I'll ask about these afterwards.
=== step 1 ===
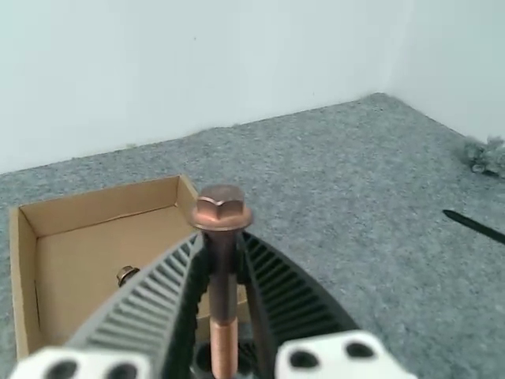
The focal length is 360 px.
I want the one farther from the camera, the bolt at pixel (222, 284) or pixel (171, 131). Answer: pixel (171, 131)
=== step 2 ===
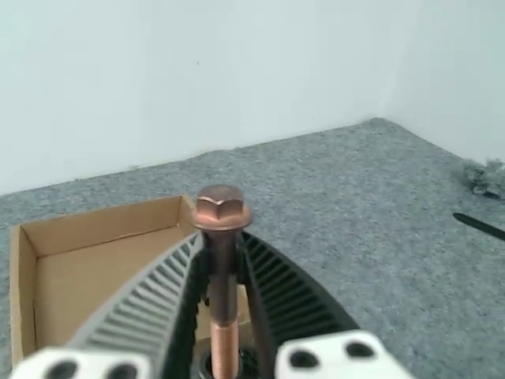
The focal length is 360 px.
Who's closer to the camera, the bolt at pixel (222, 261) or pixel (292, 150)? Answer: the bolt at pixel (222, 261)
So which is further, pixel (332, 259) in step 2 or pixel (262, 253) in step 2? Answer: pixel (332, 259) in step 2
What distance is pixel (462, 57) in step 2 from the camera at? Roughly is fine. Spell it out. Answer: twenty-three inches
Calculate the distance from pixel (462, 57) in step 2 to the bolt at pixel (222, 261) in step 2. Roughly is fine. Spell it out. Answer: twenty-four inches
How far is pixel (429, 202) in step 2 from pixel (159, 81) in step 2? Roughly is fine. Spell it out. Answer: fifteen inches
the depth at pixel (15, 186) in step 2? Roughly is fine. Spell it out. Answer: fifteen inches
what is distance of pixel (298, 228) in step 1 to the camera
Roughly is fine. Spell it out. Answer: fifteen inches
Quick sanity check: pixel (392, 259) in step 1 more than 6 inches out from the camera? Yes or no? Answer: yes
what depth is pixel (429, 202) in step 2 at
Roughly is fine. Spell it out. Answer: nineteen inches
